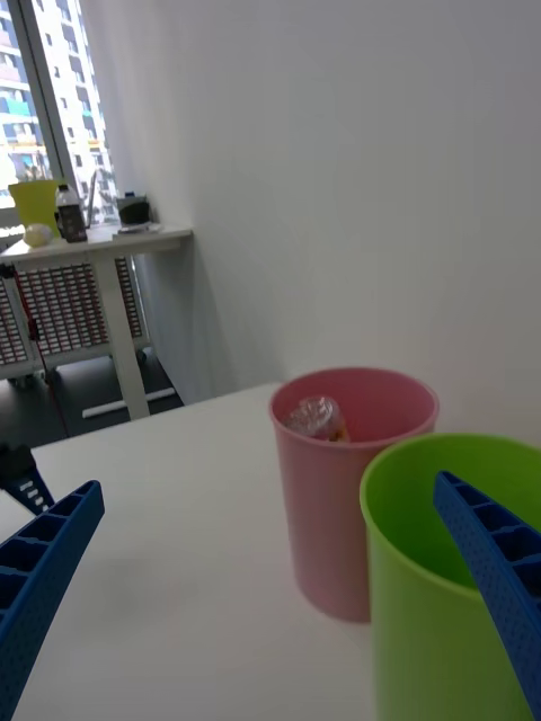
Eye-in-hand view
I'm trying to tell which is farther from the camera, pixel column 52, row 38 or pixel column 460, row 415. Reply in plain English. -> pixel column 52, row 38
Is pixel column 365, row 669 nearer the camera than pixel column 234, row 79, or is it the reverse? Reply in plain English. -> Pixel column 365, row 669 is in front.
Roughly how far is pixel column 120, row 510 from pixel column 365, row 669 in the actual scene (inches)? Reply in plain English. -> Just about 16.9 inches.
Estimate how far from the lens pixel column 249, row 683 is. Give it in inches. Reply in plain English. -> 16.8 inches from the camera.
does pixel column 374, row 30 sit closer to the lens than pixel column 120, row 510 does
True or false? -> True
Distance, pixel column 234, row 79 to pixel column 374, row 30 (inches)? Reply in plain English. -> I'd say 19.3 inches.
